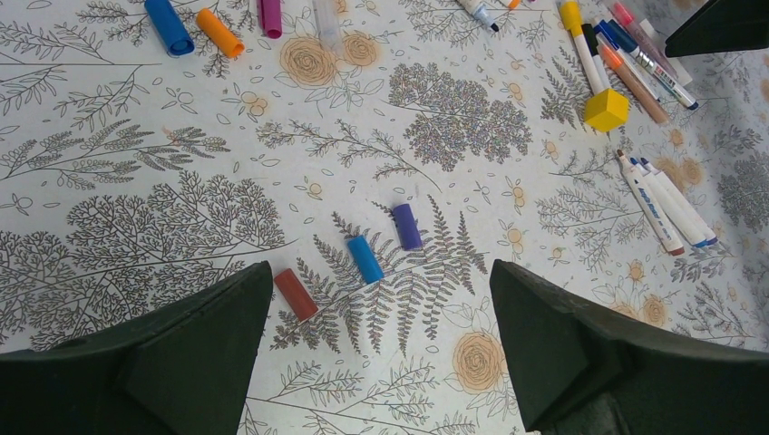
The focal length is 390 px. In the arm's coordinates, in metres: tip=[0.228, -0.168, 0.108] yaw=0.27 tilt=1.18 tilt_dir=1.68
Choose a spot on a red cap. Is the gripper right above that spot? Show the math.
Red cap: pixel (287, 281)
Spot straight below the gripper: (321, 293)
Offset right in the picture ≈ -0.021 m
Offset up in the picture ≈ 0.006 m
Picture right, in the arm's axes = (cos(yaw), sin(yaw)) = (cos(0.27), sin(0.27)) = (0.964, 0.267)
Picture up, in the arm's axes = (-sin(yaw), cos(yaw)) = (-0.267, 0.964)
Move = offset right × picture right + offset up × picture up = -0.021 × (0.964, 0.267) + 0.006 × (-0.267, 0.964) = (-0.022, 0.000) m
Goal = tip + move = (0.228, -0.168) + (-0.022, 0.000) = (0.206, -0.168) m
Length of the move = √((-0.022)² + 0.000²) = 0.022 m
Lined up (within 0.02 m)? 0.022 ≥ 0.02, so no
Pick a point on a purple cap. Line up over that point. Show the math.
Purple cap: pixel (270, 23)
Spot straight below the gripper: (321, 293)
Offset right in the picture ≈ -0.046 m
Offset up in the picture ≈ 0.175 m
Picture right, in the arm's axes = (cos(yaw), sin(yaw)) = (cos(0.27), sin(0.27)) = (0.964, 0.267)
Picture up, in the arm's axes = (-sin(yaw), cos(yaw)) = (-0.267, 0.964)
Move = offset right × picture right + offset up × picture up = -0.046 × (0.964, 0.267) + 0.175 × (-0.267, 0.964) = (-0.091, 0.156) m
Goal = tip + move = (0.228, -0.168) + (-0.091, 0.156) = (0.137, -0.012) m
Length of the move = √((-0.091)² + 0.156²) = 0.181 m
Lined up already (within 0.02 m)? 0.181 ≥ 0.02, so no
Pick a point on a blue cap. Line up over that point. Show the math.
Blue cap: pixel (361, 253)
Spot straight below the gripper: (321, 293)
Offset right in the picture ≈ 0.022 m
Offset up in the picture ≈ 0.025 m
Picture right, in the arm's axes = (cos(yaw), sin(yaw)) = (cos(0.27), sin(0.27)) = (0.964, 0.267)
Picture up, in the arm's axes = (-sin(yaw), cos(yaw)) = (-0.267, 0.964)
Move = offset right × picture right + offset up × picture up = 0.022 × (0.964, 0.267) + 0.025 × (-0.267, 0.964) = (0.015, 0.030) m
Goal = tip + move = (0.228, -0.168) + (0.015, 0.030) = (0.243, -0.138) m
Length of the move = √(0.015² + 0.030²) = 0.034 m
Lined up already (within 0.02 m)? 0.034 ≥ 0.02, so no
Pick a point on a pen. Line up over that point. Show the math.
Pen: pixel (620, 36)
Spot straight below the gripper: (321, 293)
Offset right in the picture ≈ 0.290 m
Offset up in the picture ≈ 0.266 m
Picture right, in the arm's axes = (cos(yaw), sin(yaw)) = (cos(0.27), sin(0.27)) = (0.964, 0.267)
Picture up, in the arm's axes = (-sin(yaw), cos(yaw)) = (-0.267, 0.964)
Move = offset right × picture right + offset up × picture up = 0.290 × (0.964, 0.267) + 0.266 × (-0.267, 0.964) = (0.209, 0.334) m
Goal = tip + move = (0.228, -0.168) + (0.209, 0.334) = (0.437, 0.166) m
Length of the move = √(0.209² + 0.334²) = 0.394 m
Lined up already (within 0.02 m)? 0.394 ≥ 0.02, so no
